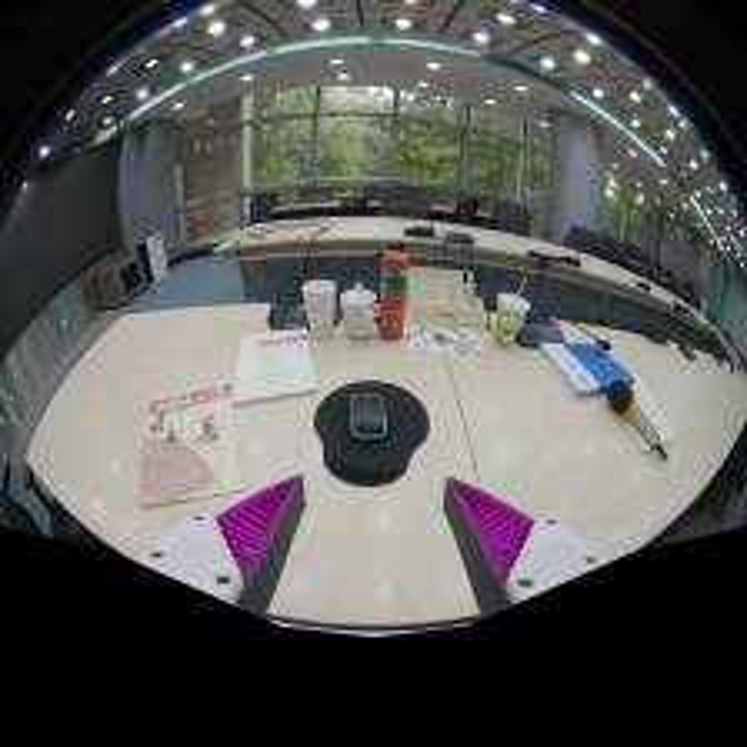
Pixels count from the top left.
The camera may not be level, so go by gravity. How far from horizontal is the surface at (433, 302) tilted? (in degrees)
25
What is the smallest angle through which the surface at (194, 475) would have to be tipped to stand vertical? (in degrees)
89
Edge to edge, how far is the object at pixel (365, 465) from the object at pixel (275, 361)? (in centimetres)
4
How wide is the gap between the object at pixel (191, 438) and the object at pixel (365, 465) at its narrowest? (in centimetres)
14
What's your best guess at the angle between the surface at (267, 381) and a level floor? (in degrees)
2
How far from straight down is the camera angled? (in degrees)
51
